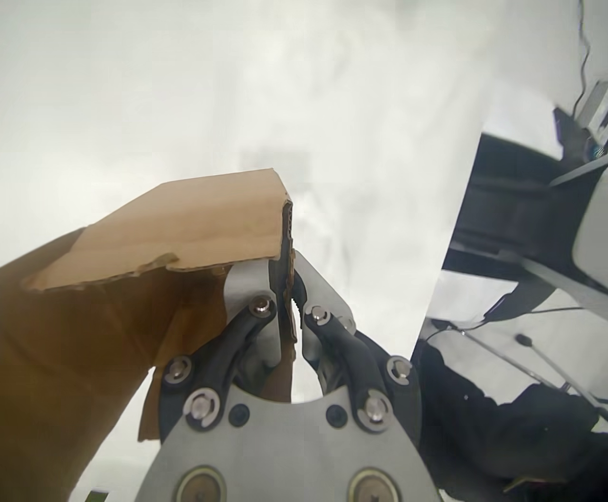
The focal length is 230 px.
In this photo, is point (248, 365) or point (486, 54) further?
point (486, 54)

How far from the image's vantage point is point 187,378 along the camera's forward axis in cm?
6.8

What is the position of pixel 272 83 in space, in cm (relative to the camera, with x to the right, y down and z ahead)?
(-1.6, -15.5, 20.0)

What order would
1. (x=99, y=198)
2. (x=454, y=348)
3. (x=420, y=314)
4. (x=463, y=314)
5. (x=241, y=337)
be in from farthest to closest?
(x=454, y=348), (x=463, y=314), (x=420, y=314), (x=99, y=198), (x=241, y=337)

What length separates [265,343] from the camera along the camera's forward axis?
0.298 ft

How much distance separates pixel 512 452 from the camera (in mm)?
440

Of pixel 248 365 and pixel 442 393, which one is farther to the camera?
pixel 442 393

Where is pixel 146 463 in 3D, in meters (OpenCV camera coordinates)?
(-0.210, 0.304, 0.304)

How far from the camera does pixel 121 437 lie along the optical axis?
0.943 feet

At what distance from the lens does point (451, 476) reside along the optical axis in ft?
1.610

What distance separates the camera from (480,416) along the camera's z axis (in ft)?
1.717

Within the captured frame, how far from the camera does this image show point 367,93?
0.210m

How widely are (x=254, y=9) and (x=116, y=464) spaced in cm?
58.3

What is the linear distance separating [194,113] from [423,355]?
920 millimetres

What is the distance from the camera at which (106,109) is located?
7.56 inches

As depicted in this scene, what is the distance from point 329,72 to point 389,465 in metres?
0.264

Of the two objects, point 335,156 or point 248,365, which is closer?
point 248,365

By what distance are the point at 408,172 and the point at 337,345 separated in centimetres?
22.2

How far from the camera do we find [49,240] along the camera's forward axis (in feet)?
0.705

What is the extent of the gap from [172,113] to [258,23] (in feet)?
0.357

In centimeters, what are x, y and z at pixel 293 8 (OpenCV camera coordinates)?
(0.2, -21.7, 18.5)

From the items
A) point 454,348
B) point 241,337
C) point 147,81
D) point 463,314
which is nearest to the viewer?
point 241,337
